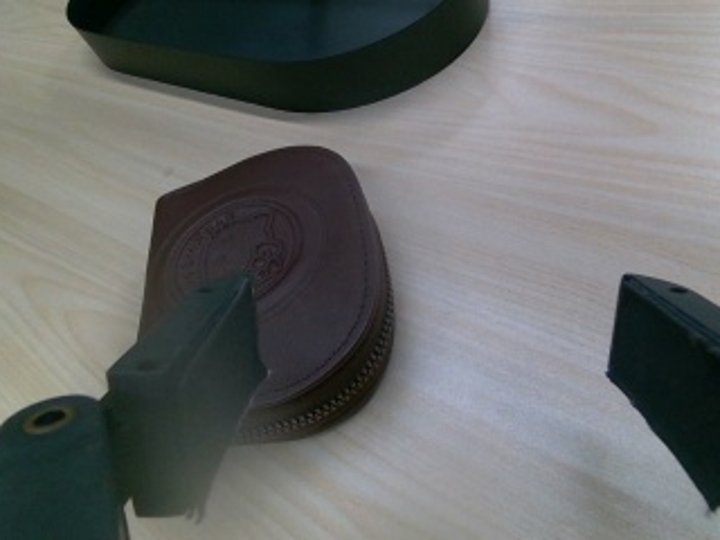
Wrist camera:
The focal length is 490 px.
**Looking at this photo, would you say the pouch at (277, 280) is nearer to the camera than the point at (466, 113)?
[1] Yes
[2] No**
1

